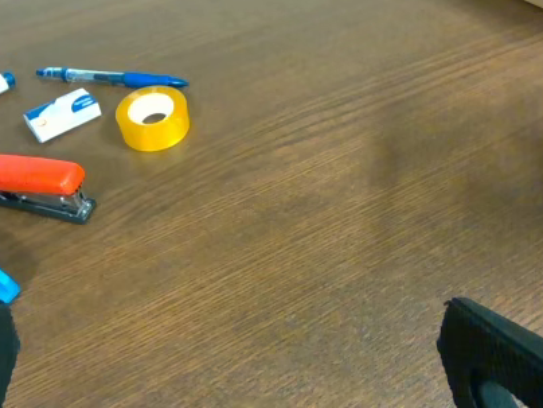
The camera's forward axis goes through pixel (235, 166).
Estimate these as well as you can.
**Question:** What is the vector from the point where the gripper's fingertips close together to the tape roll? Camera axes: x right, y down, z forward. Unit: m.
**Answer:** (-0.058, -0.069, 0.231)

